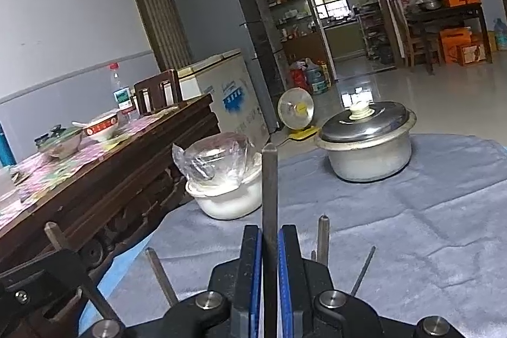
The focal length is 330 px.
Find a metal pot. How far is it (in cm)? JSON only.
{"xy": [366, 139], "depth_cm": 59.4}
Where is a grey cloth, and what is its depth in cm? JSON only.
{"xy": [477, 248], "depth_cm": 36.5}
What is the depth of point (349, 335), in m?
0.067
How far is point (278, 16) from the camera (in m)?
4.595
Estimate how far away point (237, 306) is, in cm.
7.6
